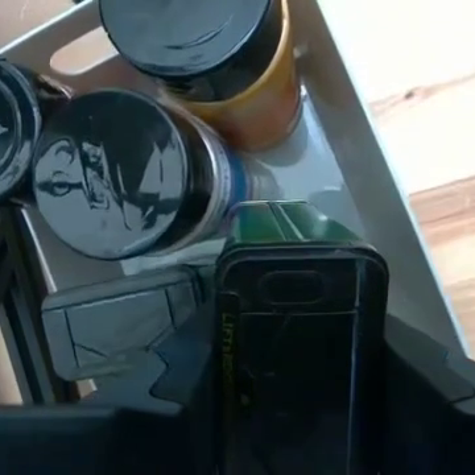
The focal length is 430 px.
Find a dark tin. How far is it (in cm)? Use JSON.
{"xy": [201, 44], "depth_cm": 10.4}
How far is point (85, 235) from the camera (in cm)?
11.1
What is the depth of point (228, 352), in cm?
7.7
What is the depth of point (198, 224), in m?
0.127
